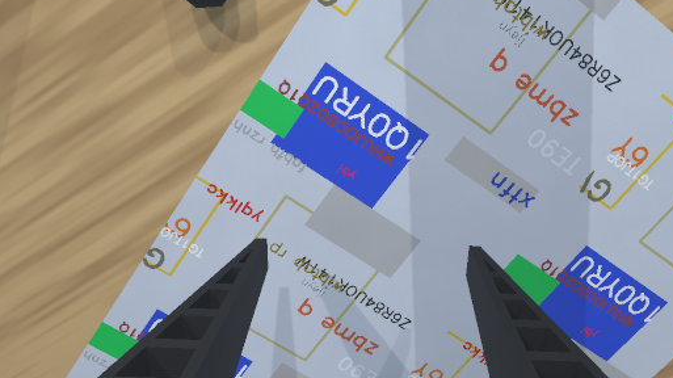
1. How much farther forward along the gripper's axis is the sheet of paper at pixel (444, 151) than the fingertips?
a. 4.9cm
b. 2.7cm
c. 1.5cm
d. 0.9cm
b. 2.7cm
2. How much should the hand move in the plane normal to the approach direction to point right at the sheet of paper?
a. 2.8cm right / 2.9cm up
b. 2.8cm right / 2.9cm down
c. 2.8cm left / 2.9cm down
d. 2.8cm left / 2.9cm up
a. 2.8cm right / 2.9cm up
3. am i left of the spot at pixel (315, 71)
a. Yes
b. No
b. No
4. Fingertips to the spot at pixel (644, 176), what's the distance?
a. 5.7cm
b. 2.9cm
c. 1.5cm
d. 11.1cm
d. 11.1cm
5. Which way must you shift to be aligned with the spot at pixel (305, 362): left or right?
a. right
b. left
b. left
6. Forward gap along the gripper's axis between gripper tips and the spot at pixel (305, 362)?
2.5cm
